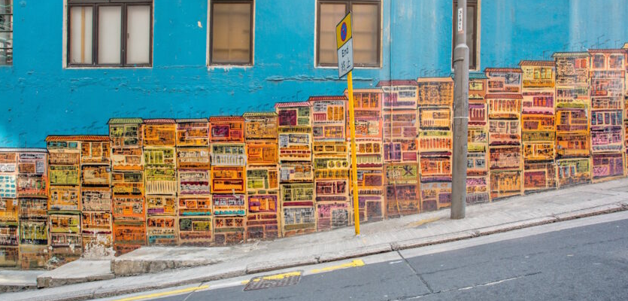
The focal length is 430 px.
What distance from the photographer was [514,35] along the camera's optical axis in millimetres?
8935

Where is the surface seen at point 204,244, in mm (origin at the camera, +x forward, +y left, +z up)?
(8622, 2242, -1915)

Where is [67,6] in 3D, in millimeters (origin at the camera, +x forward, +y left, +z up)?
(9048, 5196, 3027)

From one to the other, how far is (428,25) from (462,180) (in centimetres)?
335

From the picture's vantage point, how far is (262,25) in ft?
29.0

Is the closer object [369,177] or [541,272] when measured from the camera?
[541,272]

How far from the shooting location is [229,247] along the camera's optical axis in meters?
8.37

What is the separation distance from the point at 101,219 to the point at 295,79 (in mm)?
4943

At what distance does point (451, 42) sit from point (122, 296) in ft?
25.3

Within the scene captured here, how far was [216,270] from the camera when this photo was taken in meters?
6.88

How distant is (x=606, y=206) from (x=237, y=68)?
727 cm

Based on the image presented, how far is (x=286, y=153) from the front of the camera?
8658 millimetres

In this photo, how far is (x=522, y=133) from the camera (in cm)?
892

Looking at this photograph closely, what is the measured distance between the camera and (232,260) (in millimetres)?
7414

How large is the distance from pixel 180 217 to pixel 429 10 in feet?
21.8

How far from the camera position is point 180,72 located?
8.80 metres

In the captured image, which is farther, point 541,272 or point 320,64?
point 320,64

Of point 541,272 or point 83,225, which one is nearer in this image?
point 541,272

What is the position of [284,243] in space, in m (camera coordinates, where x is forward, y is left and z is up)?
(8.12, 0.56, -1.79)

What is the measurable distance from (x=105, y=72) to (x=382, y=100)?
18.9 feet

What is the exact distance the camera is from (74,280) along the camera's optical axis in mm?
7412
